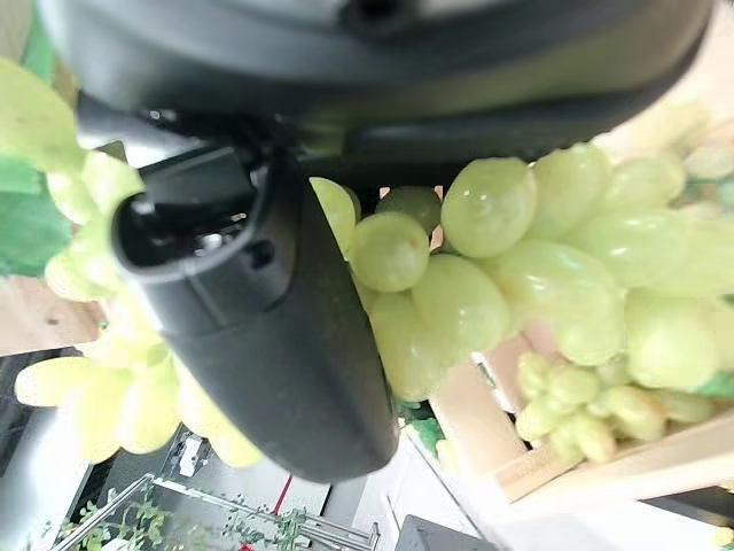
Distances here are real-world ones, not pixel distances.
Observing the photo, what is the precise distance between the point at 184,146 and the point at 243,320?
2.7 centimetres

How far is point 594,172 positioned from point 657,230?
21 millimetres

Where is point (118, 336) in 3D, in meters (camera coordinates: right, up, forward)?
(-0.074, -0.015, 0.104)

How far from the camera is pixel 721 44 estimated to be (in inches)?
8.20

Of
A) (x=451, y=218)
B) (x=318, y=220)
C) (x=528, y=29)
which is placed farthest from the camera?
(x=451, y=218)

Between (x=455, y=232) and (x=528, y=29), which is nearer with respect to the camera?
(x=528, y=29)

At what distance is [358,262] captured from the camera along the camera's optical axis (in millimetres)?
91

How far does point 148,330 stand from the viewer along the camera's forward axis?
0.10 meters

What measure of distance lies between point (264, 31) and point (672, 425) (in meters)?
0.23

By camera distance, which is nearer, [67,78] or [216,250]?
[216,250]

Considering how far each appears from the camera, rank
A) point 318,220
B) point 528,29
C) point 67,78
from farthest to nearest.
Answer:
point 67,78 > point 318,220 > point 528,29

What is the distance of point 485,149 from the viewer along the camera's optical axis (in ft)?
0.21

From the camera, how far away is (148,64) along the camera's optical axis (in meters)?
0.04

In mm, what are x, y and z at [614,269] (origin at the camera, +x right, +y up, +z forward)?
(66, 4, 93)

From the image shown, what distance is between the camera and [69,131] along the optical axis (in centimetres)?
10.2

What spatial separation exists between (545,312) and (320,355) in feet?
0.21

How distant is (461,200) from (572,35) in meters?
0.04

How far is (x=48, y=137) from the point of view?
10.0cm

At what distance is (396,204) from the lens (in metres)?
0.10

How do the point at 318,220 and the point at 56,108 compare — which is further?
the point at 56,108

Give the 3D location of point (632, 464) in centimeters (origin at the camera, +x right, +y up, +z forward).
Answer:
(13.3, -8.9, 17.4)

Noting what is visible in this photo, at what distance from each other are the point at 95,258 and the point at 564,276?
0.13 meters

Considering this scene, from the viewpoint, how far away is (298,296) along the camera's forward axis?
5.7 cm
